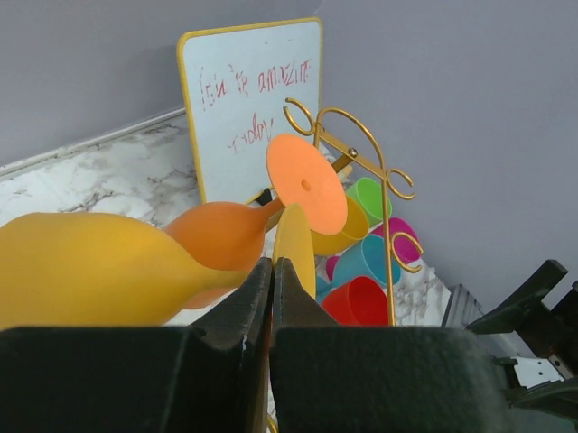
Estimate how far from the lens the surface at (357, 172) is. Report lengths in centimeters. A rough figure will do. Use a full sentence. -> From the viewpoint of this photo, the surface at (357, 172) is 92 cm away.
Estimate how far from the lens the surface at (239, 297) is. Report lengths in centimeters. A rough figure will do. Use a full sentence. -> From the viewpoint of this photo, the surface at (239, 297) is 10 cm away.
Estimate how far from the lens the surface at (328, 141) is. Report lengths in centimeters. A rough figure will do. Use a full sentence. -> From the viewpoint of this photo, the surface at (328, 141) is 30 cm away.
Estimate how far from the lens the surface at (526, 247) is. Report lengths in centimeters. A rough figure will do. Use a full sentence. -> From the viewpoint of this photo, the surface at (526, 247) is 80 cm away.
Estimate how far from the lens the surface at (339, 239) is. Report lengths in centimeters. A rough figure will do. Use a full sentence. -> From the viewpoint of this photo, the surface at (339, 239) is 53 cm away.
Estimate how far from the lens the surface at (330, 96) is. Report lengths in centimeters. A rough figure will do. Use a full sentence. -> From the viewpoint of this photo, the surface at (330, 96) is 86 cm away.
